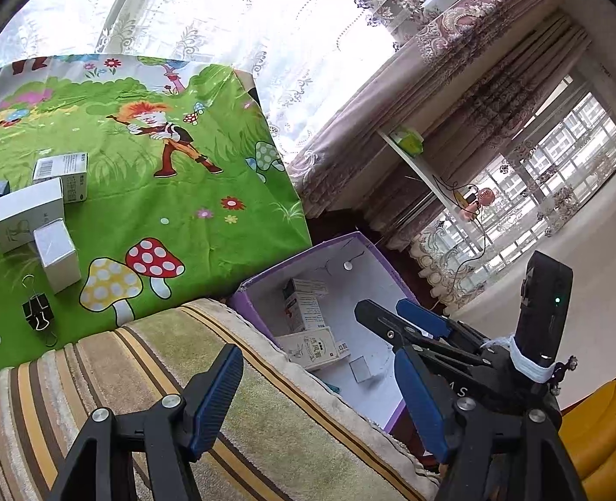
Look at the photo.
the spot at pixel <324, 113> camera distance	105 centimeters
viewer distance to the spot at pixel <456, 127>	134 centimeters
the spot at pixel <114, 124> observed depth	32 centimeters
est. distance the spot at pixel <324, 113> to the spot at pixel <114, 124>	91 centimeters
